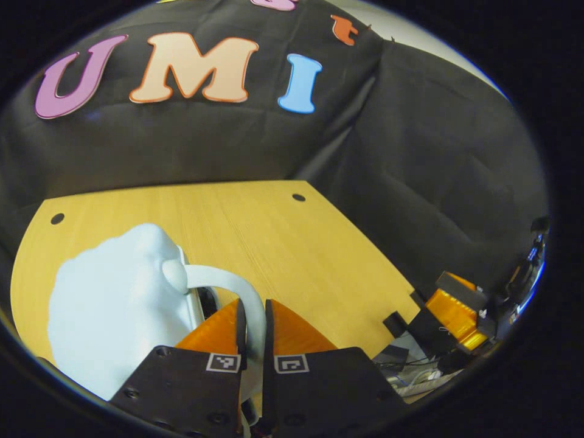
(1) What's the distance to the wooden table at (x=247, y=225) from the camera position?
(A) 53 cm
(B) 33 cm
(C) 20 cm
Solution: (A) 53 cm
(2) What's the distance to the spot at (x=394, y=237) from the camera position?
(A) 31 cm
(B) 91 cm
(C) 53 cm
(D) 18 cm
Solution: (B) 91 cm
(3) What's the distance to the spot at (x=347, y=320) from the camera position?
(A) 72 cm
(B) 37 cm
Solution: (B) 37 cm
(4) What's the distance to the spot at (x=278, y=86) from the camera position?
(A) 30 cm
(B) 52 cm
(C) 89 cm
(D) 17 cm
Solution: (B) 52 cm
